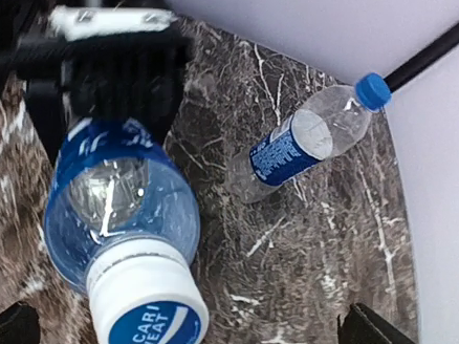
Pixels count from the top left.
The span of the bottle @ (330, 122) from edge to edge is 52 millimeters.
The bottle @ (330, 122) appears at a camera distance of 304 millimeters.
Between the blue cap @ (372, 90) and the white cap @ (149, 310), the one closer to the camera is the white cap.
